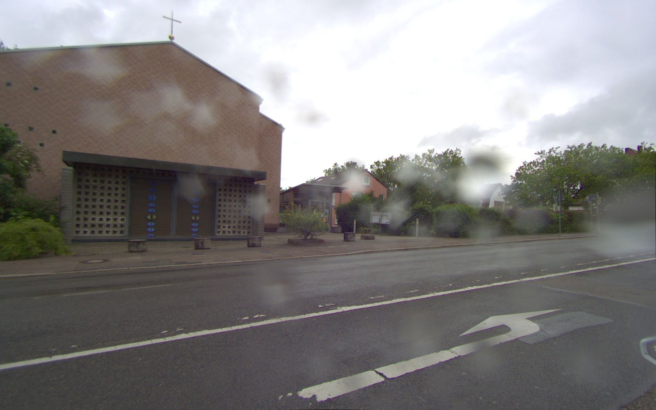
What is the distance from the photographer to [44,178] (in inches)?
721

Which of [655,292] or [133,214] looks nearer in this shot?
[655,292]

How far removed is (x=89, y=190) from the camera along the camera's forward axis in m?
16.5

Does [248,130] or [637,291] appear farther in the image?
[248,130]

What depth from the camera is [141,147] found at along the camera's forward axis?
20.8 m

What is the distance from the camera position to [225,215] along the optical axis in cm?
2005

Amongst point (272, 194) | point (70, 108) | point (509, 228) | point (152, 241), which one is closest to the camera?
point (152, 241)

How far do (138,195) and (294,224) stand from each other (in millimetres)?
8663

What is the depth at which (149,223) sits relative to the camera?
59.0 feet

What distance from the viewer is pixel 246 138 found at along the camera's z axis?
2455 cm

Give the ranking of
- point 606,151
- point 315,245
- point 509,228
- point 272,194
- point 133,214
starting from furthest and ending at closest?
1. point 606,151
2. point 272,194
3. point 509,228
4. point 133,214
5. point 315,245

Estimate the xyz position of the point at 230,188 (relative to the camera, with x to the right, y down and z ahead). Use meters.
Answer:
(-6.00, -1.08, 20.22)

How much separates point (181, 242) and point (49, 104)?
11.3 meters

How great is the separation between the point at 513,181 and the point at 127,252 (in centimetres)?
5757

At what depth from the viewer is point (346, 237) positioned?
17.4m

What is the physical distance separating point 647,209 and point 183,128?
222 feet

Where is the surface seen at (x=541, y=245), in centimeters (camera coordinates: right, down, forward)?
(943, 164, 1503)

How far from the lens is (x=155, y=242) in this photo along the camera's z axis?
15.3 m

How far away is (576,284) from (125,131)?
22823 millimetres

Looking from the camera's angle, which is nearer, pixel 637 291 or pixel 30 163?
pixel 637 291

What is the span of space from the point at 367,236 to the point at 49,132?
18.4 metres

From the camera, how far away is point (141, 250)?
11.8 m

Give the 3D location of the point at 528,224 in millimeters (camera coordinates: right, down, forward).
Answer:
(15068, 1287, 25673)
